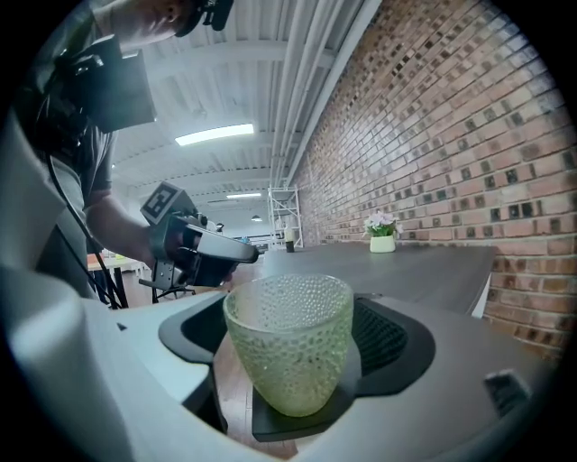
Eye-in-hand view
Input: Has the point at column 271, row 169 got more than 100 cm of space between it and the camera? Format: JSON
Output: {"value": true}
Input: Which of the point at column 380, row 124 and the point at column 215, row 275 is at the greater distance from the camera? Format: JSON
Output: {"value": "point at column 380, row 124"}
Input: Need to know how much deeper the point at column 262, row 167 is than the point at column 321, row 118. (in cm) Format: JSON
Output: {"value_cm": 242}
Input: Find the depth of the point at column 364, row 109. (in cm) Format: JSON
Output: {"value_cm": 77}
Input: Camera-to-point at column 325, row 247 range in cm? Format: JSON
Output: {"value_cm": 106}
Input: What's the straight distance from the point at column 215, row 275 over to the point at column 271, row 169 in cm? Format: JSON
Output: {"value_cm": 339}
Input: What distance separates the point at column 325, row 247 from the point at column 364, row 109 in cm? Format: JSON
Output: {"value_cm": 114}
